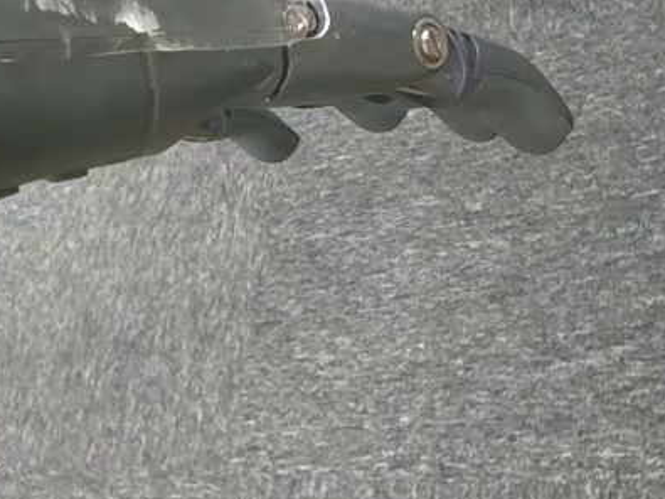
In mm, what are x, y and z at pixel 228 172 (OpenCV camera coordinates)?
(-162, -121, 1154)

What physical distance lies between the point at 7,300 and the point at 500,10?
993 millimetres

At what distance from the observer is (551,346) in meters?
0.758

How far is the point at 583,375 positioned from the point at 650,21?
17.23 inches

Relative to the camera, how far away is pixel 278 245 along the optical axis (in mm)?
1033

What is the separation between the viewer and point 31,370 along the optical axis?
123.1cm

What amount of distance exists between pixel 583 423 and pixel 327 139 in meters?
0.551

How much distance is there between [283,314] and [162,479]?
27.2cm

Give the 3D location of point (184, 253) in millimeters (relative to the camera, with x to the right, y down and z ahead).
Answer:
(-226, 6, 1135)

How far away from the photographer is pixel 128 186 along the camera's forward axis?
4.222 feet

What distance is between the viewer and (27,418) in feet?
3.899

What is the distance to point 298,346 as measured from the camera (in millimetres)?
942

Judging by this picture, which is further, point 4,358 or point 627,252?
point 4,358

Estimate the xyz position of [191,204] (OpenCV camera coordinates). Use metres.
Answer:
(-0.224, -0.072, 1.175)

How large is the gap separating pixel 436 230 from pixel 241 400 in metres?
0.337

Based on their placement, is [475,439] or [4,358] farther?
[4,358]

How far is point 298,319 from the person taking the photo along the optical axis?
96.1cm

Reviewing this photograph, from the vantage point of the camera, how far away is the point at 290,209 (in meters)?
1.047

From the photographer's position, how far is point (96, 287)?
48.19 inches

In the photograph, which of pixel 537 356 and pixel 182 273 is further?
pixel 182 273

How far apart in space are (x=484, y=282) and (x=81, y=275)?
2.413 ft
